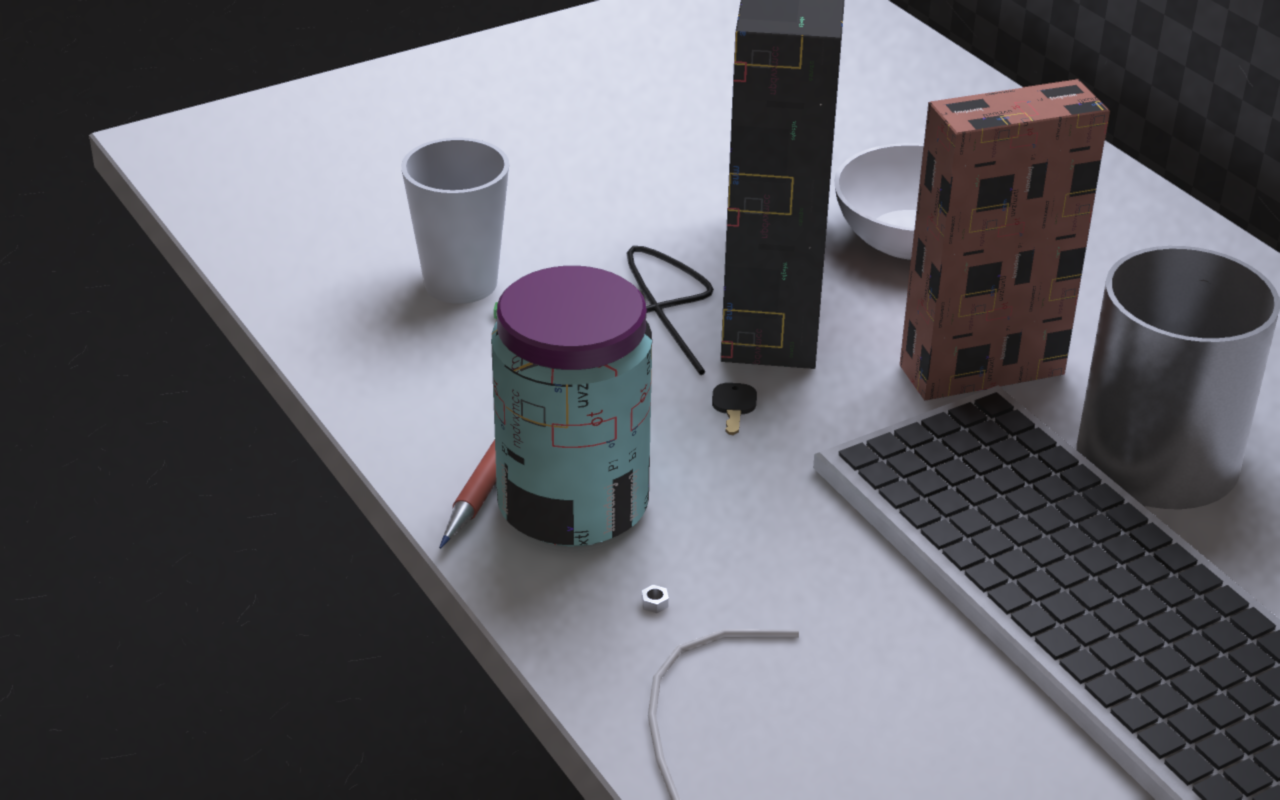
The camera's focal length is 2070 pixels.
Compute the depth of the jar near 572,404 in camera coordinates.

Somewhere near 104.3 cm.

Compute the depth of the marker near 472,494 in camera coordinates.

Somewhere near 112.1 cm.

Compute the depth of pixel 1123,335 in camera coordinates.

Somewhere near 109.6 cm.

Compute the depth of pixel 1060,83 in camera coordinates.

Somewhere near 115.2 cm.

